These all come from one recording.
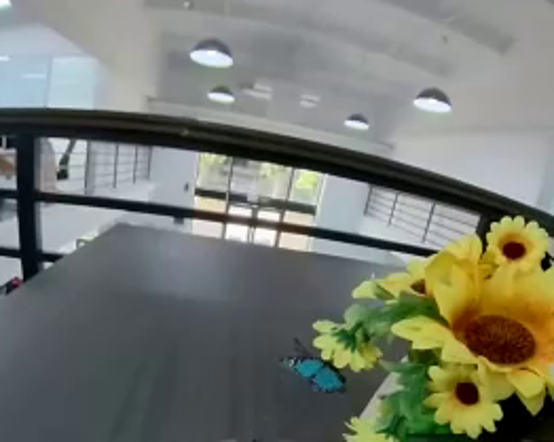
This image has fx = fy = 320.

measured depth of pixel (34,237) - 2.5 ft.
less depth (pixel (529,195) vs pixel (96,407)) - Pixel (96,407).
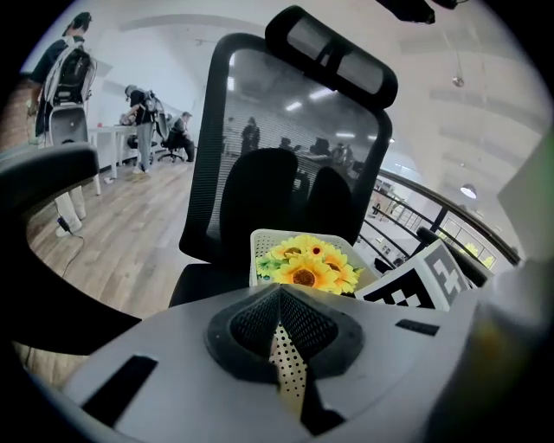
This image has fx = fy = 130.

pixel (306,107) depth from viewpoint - 0.7 ft.
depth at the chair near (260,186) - 0.8 ft.
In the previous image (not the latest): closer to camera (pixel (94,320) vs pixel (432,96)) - Pixel (94,320).
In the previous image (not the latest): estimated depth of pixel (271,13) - 16.2 ft.
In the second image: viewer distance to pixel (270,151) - 0.8 ft.
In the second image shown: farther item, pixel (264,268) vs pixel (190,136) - Pixel (190,136).
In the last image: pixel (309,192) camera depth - 0.9 ft.
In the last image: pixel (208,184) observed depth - 0.7 ft.
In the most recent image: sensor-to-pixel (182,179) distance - 5.6 ft.
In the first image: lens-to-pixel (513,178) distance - 14.3 ft.
